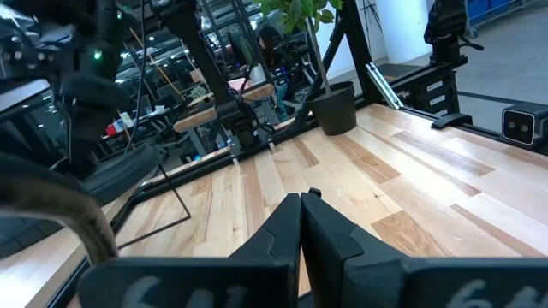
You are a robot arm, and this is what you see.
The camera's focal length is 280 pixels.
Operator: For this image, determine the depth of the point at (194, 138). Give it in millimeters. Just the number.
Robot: 2244
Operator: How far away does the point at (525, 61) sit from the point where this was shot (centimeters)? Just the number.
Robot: 272.9
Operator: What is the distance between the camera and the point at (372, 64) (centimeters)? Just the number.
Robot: 73.3
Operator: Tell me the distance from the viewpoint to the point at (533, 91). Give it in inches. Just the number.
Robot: 85.2
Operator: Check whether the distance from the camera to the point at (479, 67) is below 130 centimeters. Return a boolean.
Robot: false
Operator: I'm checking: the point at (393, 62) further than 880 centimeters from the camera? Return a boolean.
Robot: false
